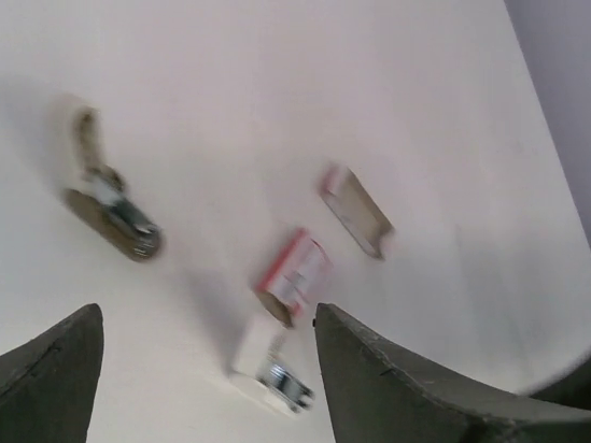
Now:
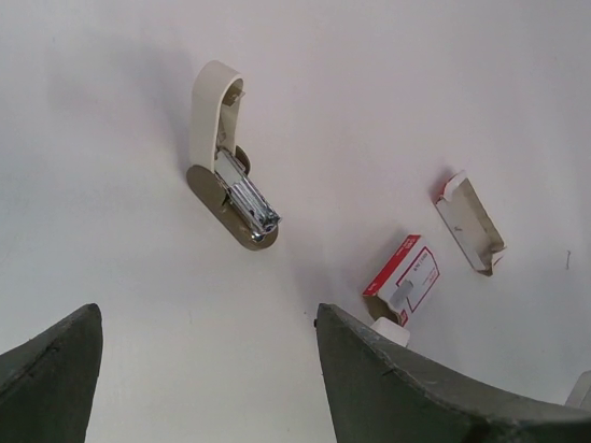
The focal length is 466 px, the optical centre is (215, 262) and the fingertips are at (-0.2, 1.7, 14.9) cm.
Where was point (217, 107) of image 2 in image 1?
[70, 136]
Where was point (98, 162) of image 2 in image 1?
out of view
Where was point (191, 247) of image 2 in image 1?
[76, 266]
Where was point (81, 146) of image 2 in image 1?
out of view
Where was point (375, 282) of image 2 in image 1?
[266, 277]
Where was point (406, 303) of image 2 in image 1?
[297, 295]
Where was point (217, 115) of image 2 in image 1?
[74, 143]
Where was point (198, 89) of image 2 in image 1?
[53, 120]
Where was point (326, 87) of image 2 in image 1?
[203, 100]
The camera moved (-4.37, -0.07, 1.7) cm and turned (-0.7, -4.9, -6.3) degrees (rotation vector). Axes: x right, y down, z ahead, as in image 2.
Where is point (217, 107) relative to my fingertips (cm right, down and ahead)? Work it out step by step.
Same point in image 1: (70, 136)
Lens distortion: small
Without the rotation = (70, 136) rotated by (0.7, 4.9, 6.3) degrees = (127, 120)
Shift in x = 127 - 217 = -90 px
Pixels from centre = 127 - 215 = -88 px
Depth = (focal length * move right - pixels from centre * move ahead) / shift = (466 * (-4.37) - (-88) * 1.7) / (-90) = (-2036.42 - (-149.6)) / (-90) = -1886.82 / (-90) = 21.0 cm
Right of the camera = (x - centre x) * depth / focal length = (217 - 215) * 21.0 / 466 = 0.1 cm
Down from the camera = (y - centre y) * depth / focal length = (107 - 262) * 21.0 / 466 = -7.0 cm
From the fingertips = (right, down, depth) - fingertips = (0.1, -7.0, 21.0) - (-0.2, 1.7, 14.9) = (0.3, -8.7, 6.1) cm
Between the fingers? no
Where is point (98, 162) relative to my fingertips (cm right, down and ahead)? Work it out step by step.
Same point in image 1: out of view, so can't triangulate
Depth: about 24.3 cm
Right of the camera = (x - centre x) * depth / focal length = (98 - 215) * 24.3 / 466 = -6.1 cm
Down from the camera = (y - centre y) * depth / focal length = (162 - 262) * 24.3 / 466 = -5.2 cm
From the fingertips = (right, down, depth) - fingertips = (-6.1, -5.2, 24.3) - (-0.2, 1.7, 14.9) = (-5.9, -6.9, 9.4) cm
Between the fingers? no
